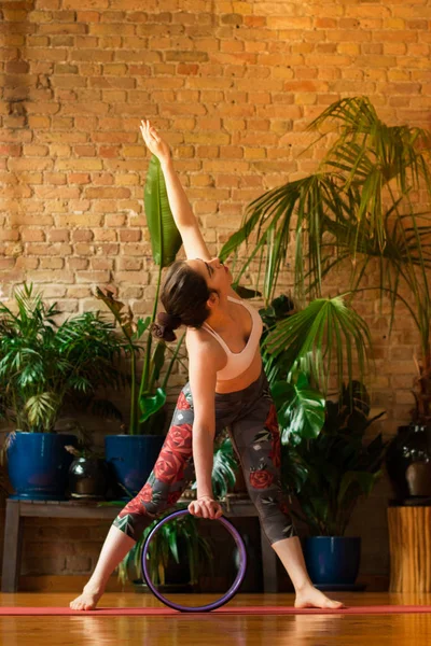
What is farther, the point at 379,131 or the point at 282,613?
the point at 379,131

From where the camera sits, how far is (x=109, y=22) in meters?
5.89

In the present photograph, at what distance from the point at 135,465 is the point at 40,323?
94 cm

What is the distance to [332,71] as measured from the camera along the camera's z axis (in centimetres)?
594

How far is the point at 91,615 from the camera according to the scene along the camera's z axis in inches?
115

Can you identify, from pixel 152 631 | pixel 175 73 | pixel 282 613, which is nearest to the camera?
pixel 152 631

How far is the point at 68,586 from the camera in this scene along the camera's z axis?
5.34 m

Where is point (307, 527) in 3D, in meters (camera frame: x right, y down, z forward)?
(0.51, 1.14, 5.48)

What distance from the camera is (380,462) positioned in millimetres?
5371

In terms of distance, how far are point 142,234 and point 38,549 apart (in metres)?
1.88

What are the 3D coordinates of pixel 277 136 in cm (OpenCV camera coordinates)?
(37, -111, 586)

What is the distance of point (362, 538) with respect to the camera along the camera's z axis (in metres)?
5.52

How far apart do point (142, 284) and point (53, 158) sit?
3.01 feet

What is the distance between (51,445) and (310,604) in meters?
2.31

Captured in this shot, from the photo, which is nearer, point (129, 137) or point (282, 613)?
point (282, 613)

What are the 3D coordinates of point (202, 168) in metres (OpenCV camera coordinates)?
(-0.08, -0.91, 5.80)

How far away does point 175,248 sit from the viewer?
5336 mm

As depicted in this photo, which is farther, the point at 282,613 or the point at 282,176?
the point at 282,176

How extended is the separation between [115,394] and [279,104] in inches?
78.1

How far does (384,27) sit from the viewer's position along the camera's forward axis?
236 inches

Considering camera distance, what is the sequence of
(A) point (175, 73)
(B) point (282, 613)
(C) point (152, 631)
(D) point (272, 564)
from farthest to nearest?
1. (A) point (175, 73)
2. (D) point (272, 564)
3. (B) point (282, 613)
4. (C) point (152, 631)

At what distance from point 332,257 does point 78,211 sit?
1510 millimetres

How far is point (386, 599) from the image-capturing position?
4207mm
